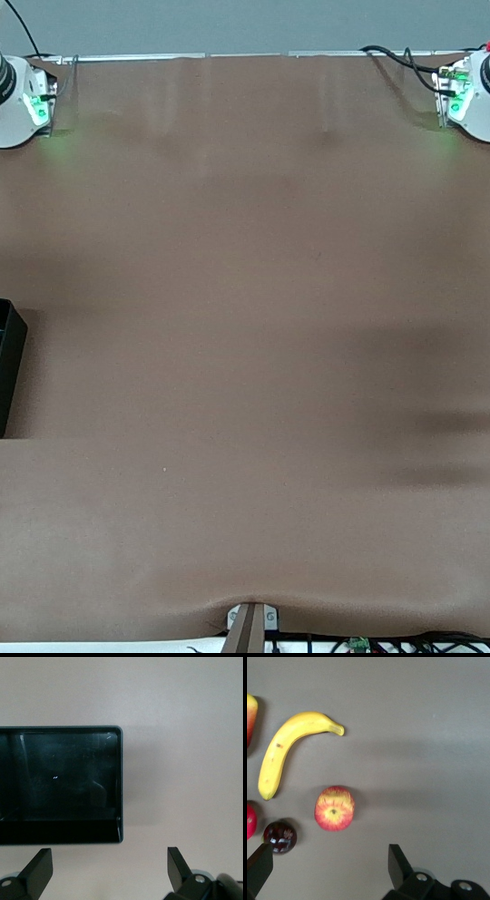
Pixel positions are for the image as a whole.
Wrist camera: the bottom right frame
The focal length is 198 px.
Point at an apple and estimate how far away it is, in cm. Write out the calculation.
Position in the image: (334, 807)
Endpoints: (334, 786), (334, 831)
Size in pixels = 831 − 786 = 45 px
Actual size ≈ 7.6 cm
Depth = focal length × actual size / size in pixels = 198 × 7.6 / 45 = 33.4 cm
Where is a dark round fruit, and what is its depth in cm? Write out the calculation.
Position in the image: (279, 837)
Endpoints: (269, 824), (291, 849)
Size in pixels = √((291 − 269)² + (849 − 824)²) = 33 px
Actual size ≈ 6.0 cm
Depth = focal length × actual size / size in pixels = 198 × 6.0 / 33 = 36.0 cm
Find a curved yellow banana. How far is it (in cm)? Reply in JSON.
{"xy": [287, 747], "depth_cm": 32.8}
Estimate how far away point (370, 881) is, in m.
0.403
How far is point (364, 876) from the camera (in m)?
0.402
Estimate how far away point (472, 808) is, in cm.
36.7
